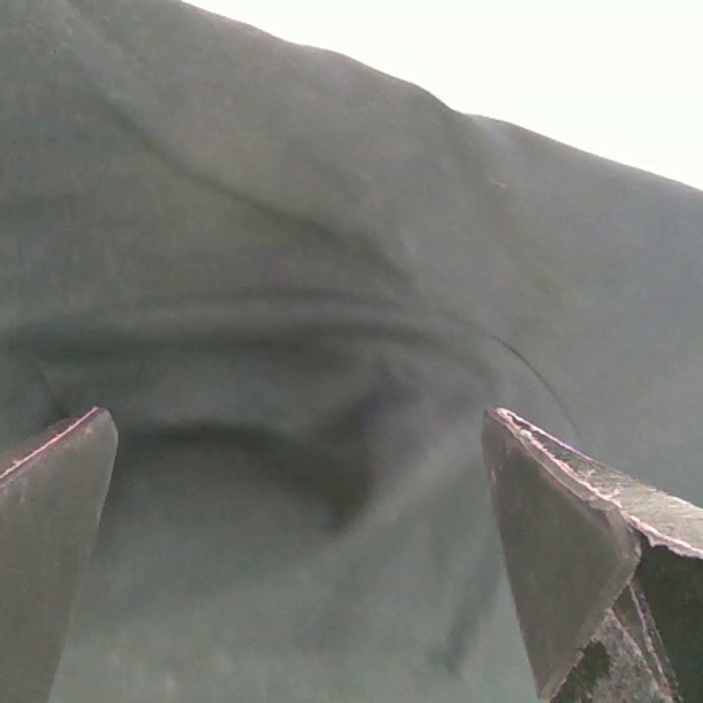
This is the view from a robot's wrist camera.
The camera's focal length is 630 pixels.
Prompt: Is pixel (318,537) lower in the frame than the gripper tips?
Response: Yes.

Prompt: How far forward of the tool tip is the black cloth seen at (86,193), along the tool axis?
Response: Looks like 50 millimetres.

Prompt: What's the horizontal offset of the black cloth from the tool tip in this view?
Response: For the black cloth: 53 millimetres left.

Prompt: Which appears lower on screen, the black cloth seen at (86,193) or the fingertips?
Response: The fingertips are lower in the image.

